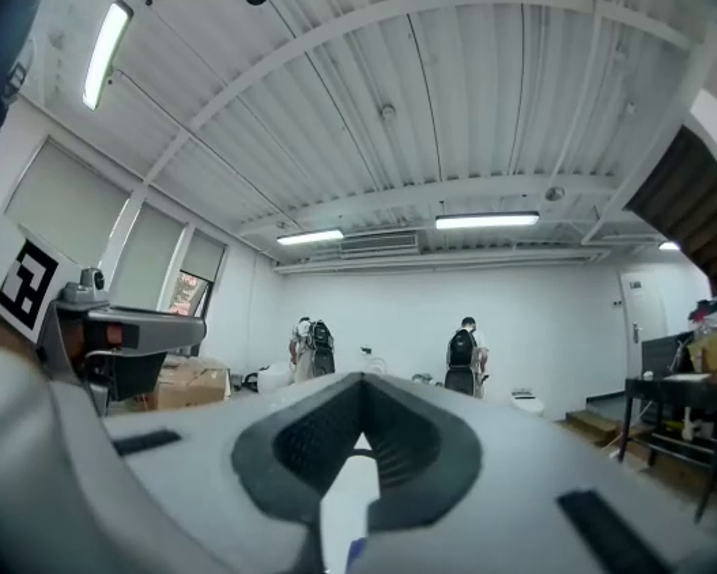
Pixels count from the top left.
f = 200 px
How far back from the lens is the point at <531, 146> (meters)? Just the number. 1.215
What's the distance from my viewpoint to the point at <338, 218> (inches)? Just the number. 109.4
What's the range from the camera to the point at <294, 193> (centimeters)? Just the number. 234.7
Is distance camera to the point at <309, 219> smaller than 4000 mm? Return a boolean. True
